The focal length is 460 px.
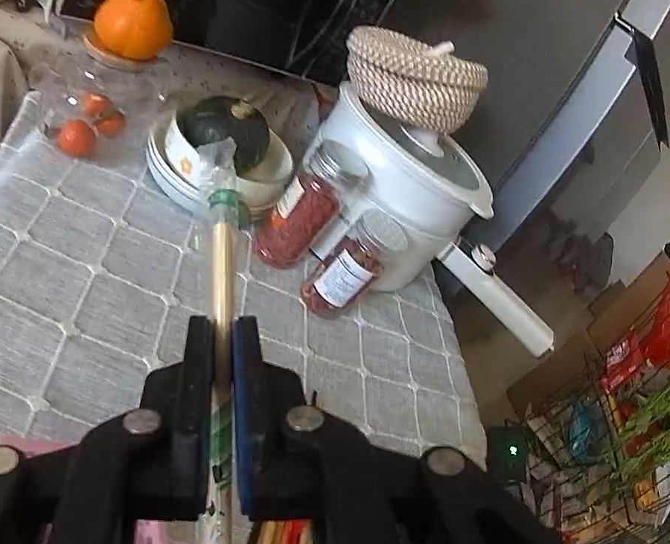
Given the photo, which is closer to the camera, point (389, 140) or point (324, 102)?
point (389, 140)

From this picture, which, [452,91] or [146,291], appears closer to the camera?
[146,291]

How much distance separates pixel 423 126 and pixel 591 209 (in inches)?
26.80

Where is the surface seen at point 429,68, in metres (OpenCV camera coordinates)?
(0.109, -0.206, 0.443)

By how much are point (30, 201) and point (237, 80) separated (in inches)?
14.84

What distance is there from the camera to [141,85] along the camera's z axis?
0.433 m

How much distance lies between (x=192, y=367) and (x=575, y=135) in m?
0.693

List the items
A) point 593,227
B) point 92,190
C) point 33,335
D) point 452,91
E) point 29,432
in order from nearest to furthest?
point 29,432, point 33,335, point 92,190, point 452,91, point 593,227

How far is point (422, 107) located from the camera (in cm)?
47.2

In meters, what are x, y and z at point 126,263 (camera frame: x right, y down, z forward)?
(-0.189, -0.005, 0.388)

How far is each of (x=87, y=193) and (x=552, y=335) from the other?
1.973ft

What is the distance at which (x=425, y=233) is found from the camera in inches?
20.56

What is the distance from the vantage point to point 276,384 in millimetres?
95

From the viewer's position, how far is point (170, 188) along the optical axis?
460 mm

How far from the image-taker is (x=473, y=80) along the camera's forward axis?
0.465m

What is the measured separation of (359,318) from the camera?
54.2 cm

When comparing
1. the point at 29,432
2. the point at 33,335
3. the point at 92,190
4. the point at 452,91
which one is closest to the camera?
the point at 29,432

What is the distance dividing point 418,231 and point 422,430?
0.726ft

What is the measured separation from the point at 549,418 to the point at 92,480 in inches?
32.67

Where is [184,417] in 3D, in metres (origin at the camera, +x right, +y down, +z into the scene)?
(-0.026, 0.027, 0.077)

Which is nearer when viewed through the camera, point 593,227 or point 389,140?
point 389,140

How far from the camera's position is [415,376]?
0.533m

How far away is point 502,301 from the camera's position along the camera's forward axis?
0.578 m
